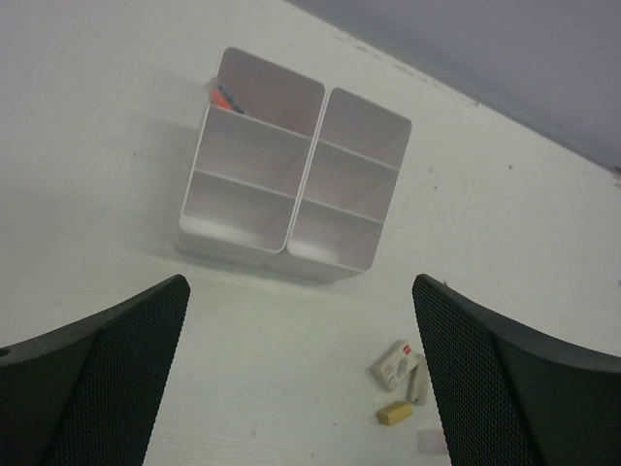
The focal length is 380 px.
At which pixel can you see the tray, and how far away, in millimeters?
[332, 232], 402 millimeters

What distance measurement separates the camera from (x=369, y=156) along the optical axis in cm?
40.2

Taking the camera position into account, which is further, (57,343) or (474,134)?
(474,134)

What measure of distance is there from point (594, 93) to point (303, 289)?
634 millimetres

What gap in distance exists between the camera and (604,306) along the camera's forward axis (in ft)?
2.120

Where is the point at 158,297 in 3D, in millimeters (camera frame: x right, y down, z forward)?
(-50, 20, 120)

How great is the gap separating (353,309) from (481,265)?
23.0 cm

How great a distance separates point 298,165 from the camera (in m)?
0.351

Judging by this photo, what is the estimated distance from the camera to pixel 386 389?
418 mm

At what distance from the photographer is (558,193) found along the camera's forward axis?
68.7 centimetres

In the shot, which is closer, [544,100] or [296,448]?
[296,448]

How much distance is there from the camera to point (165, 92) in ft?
1.368

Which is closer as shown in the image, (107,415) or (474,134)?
(107,415)

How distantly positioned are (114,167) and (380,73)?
40.5cm

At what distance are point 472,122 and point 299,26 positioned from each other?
1.062ft

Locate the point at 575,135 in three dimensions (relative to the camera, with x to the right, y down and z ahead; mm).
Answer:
(526, -204, 758)

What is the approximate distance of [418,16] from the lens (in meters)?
0.565

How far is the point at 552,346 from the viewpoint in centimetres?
7.9
